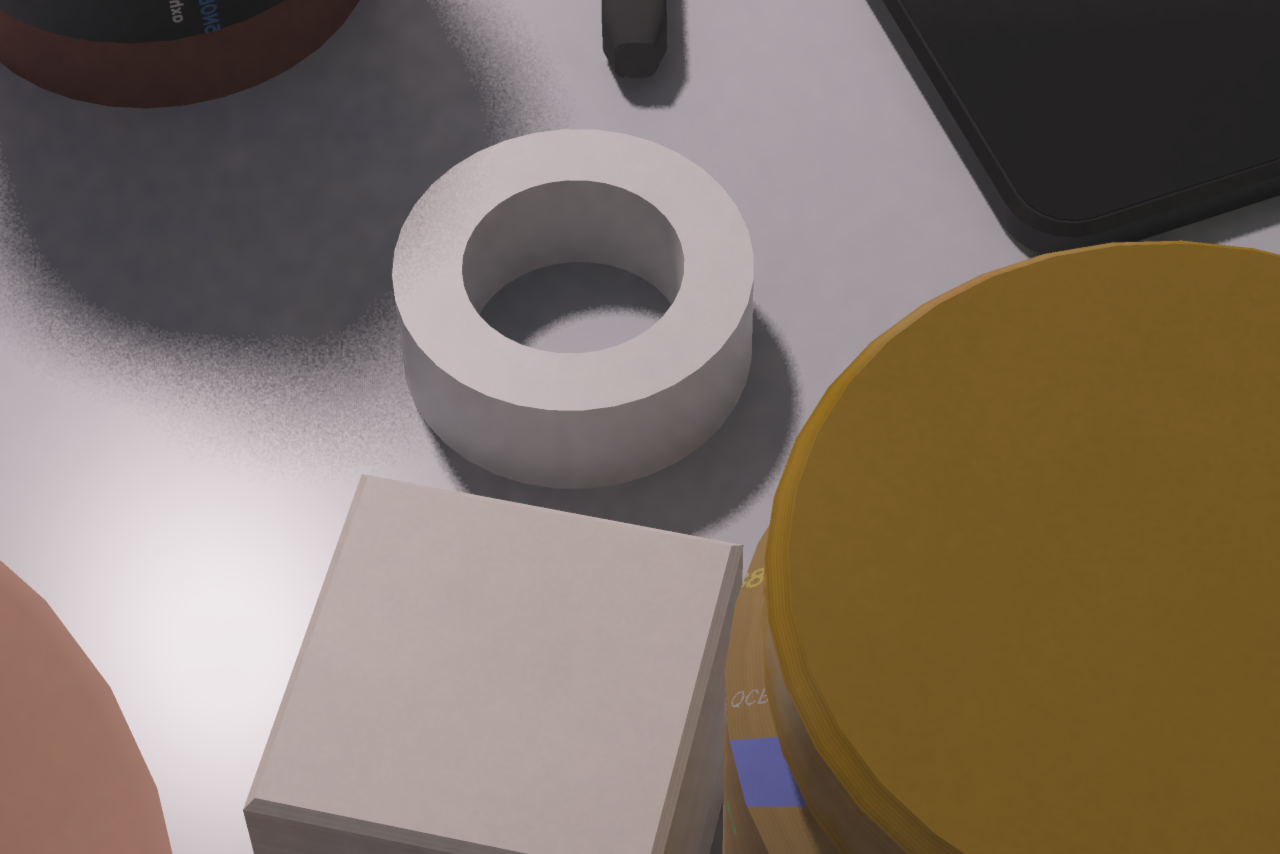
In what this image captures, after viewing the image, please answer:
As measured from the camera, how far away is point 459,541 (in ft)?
1.202

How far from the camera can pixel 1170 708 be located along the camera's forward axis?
0.241 meters

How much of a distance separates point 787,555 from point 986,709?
2.2 centimetres

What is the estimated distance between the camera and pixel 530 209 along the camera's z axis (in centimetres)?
44.3

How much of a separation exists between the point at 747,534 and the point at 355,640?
8.4 centimetres

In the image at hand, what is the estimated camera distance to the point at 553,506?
42.8 cm

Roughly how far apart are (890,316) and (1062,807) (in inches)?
8.55

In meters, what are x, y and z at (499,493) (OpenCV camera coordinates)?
(-0.020, 0.010, 0.430)

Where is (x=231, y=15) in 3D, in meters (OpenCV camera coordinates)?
(-0.063, -0.064, 0.463)

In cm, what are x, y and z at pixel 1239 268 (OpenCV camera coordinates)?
(5.3, -1.4, 26.7)

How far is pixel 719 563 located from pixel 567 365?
0.210 feet

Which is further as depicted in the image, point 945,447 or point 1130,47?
point 1130,47

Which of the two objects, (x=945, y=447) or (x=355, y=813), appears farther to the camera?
(x=355, y=813)

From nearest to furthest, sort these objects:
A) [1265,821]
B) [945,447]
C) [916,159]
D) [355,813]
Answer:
[1265,821], [945,447], [355,813], [916,159]

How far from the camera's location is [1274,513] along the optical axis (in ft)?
0.826

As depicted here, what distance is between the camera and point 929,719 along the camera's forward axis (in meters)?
0.240

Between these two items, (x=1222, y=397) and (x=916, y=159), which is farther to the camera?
(x=916, y=159)

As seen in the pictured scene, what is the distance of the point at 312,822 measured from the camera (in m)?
0.345

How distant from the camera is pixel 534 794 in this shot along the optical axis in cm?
34.6

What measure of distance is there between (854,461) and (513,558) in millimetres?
115

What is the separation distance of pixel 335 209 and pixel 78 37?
48 millimetres

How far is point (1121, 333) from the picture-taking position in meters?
0.263

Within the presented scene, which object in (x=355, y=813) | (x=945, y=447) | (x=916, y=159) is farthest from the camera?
(x=916, y=159)
